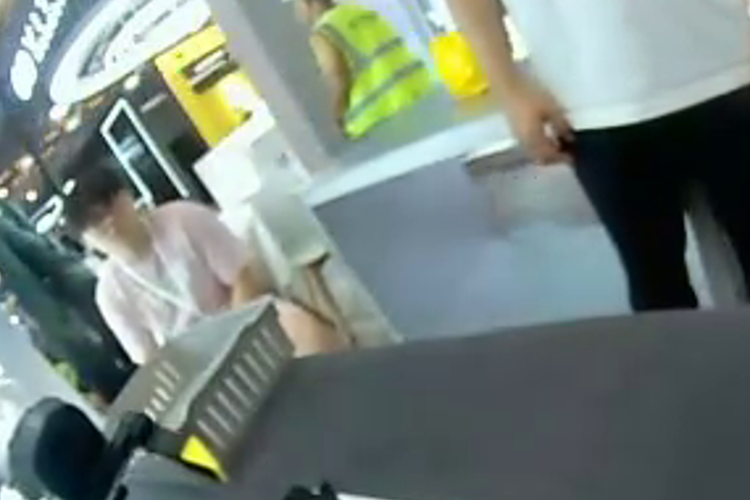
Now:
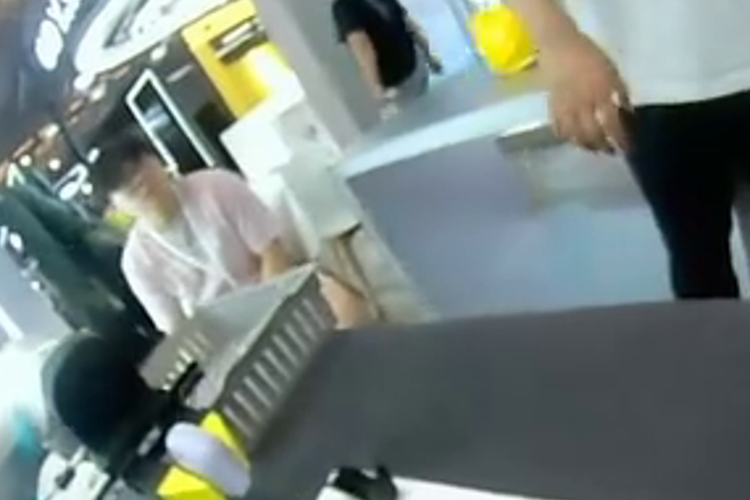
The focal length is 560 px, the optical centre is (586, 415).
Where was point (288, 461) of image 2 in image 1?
[247, 485]
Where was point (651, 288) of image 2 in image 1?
[613, 302]
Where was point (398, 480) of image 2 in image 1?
[343, 496]
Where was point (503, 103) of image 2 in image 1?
[465, 127]
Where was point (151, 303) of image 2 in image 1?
[125, 336]
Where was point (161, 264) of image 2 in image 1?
[134, 297]
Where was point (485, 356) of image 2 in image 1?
[426, 377]
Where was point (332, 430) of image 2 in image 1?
[288, 454]
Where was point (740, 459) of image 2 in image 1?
[655, 465]
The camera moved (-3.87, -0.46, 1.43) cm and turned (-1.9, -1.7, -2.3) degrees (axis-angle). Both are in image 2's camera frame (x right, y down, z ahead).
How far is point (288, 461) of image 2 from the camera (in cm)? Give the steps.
Match in image 1: (247, 485)
Lens distortion: too large to triangulate
Depth ~ 47.6 cm
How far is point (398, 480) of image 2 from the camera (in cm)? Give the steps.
Match in image 1: (343, 496)
Lens distortion: too large to triangulate
Depth ~ 39.4 cm
